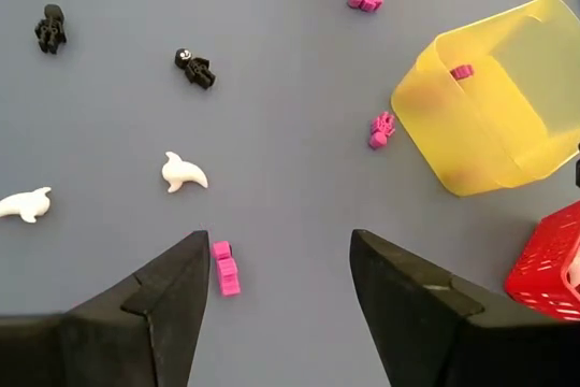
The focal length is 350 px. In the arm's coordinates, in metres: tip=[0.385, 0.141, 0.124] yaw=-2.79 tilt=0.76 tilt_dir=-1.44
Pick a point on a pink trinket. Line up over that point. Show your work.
Pink trinket: pixel (226, 267)
Spot straight below the gripper: (227, 291)
Gap right in the picture: about -0.001 m
Gap up in the picture: about 0.014 m
Picture right, in the arm's axes = (cos(yaw), sin(yaw)) = (cos(-2.79), sin(-2.79)) = (-0.939, -0.344)
Picture up, in the arm's axes = (-sin(yaw), cos(yaw)) = (0.344, -0.939)
Move = gap right * picture right + gap up * picture up = -0.001 * (-0.939, -0.344) + 0.014 * (0.344, -0.939) = (0.006, -0.013) m
Goal = tip + move = (0.385, 0.141) + (0.006, -0.013) = (0.391, 0.128) m
Length of the move = sqrt(0.006^2 + (-0.013)^2) = 0.014 m
Lined up before moving (within 0.02 m)? 0.014 < 0.02, so yes
